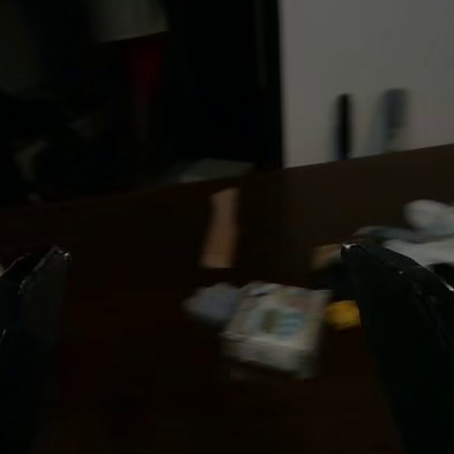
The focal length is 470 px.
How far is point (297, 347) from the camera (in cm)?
34.6
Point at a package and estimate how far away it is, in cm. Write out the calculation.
Pixel: (275, 329)
Endpoints: (233, 317), (321, 335)
Size in pixels = sqrt((321 - 233)^2 + (335 - 317)^2) = 90 px
True size ≈ 6.9 cm
Distance = focal length * true size / size in pixels = 470 * 6.9 / 90 = 36.0 cm
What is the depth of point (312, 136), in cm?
87.7
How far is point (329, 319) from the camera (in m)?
0.387
